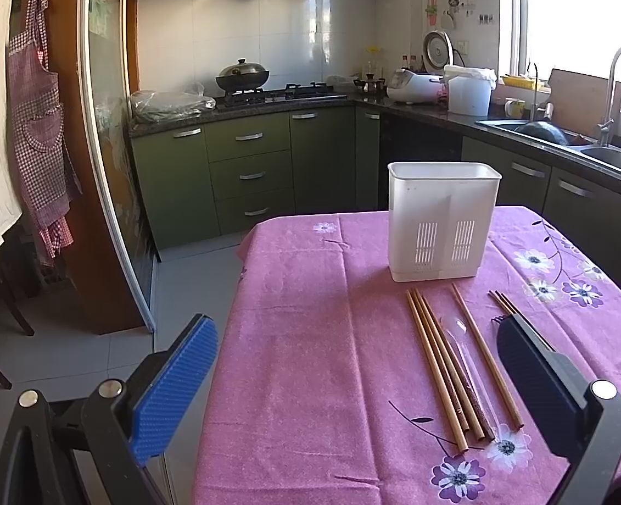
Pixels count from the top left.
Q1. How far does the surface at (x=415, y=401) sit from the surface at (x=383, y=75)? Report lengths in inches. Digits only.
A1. 92.3

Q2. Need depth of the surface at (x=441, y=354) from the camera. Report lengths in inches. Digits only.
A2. 13.6

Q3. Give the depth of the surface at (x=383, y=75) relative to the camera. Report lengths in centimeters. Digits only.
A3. 213.1

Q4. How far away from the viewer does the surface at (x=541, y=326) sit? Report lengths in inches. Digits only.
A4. 13.9

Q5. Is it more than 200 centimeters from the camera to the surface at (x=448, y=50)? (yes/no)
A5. No.

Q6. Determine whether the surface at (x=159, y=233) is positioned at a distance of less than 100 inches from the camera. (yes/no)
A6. Yes.

